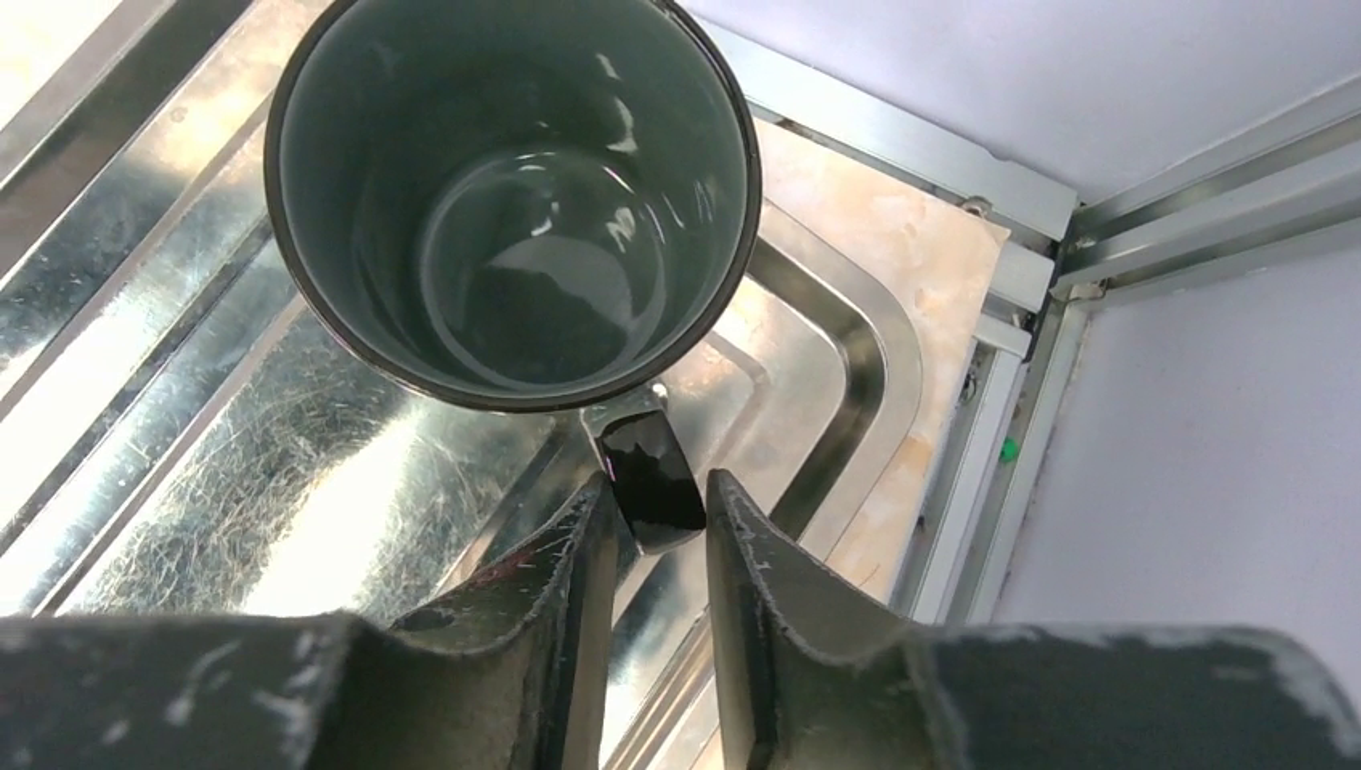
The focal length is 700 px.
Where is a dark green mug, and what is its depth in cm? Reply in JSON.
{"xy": [512, 167], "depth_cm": 16.7}
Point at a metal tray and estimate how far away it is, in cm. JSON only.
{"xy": [238, 480], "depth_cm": 19.8}
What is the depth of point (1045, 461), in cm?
28.7
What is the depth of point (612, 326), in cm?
17.2
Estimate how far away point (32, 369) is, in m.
0.193
